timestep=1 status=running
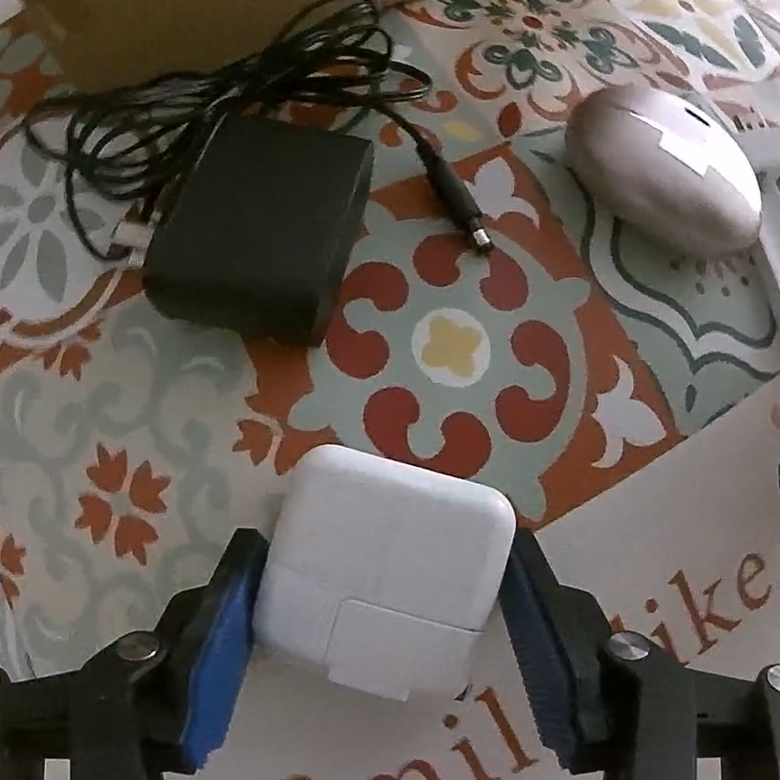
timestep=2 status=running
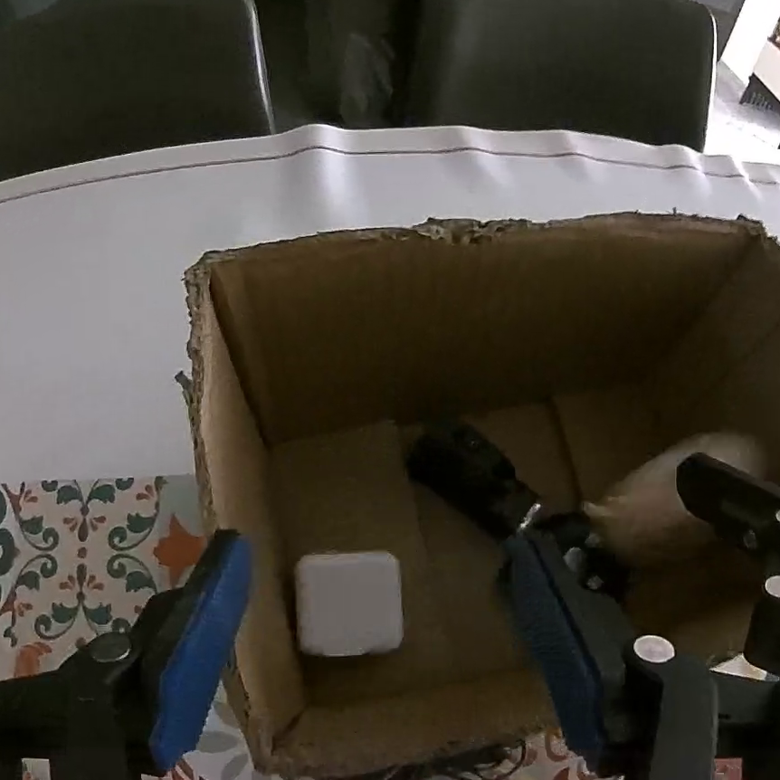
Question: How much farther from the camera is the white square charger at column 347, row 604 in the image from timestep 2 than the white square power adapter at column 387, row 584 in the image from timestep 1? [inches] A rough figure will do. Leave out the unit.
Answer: 5

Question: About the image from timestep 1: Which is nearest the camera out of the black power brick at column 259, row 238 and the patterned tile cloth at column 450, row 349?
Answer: black power brick

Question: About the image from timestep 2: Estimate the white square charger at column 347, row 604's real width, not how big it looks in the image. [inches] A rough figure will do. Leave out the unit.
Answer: 2

